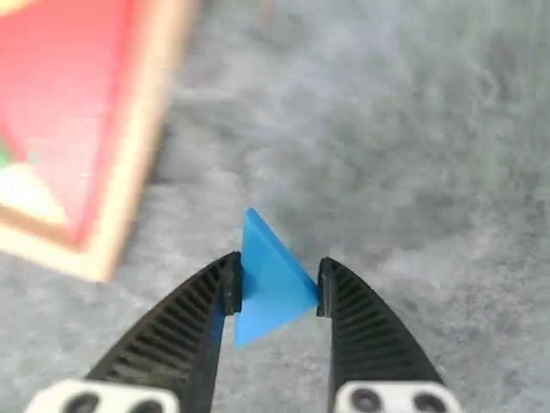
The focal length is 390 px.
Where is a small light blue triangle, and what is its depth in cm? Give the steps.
Location: (267, 288)
Opposite edges: (242, 277), (314, 282)
Apparent size = sqrt((314 - 242)**2 + (282 - 277)**2) = 72 px
True size ~ 2.2 cm
Depth = focal length * true size / apparent size = 390 * 2.2 / 72 = 11.9 cm
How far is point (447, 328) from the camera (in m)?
0.16
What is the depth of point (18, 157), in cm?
12.7
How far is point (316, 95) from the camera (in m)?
0.12
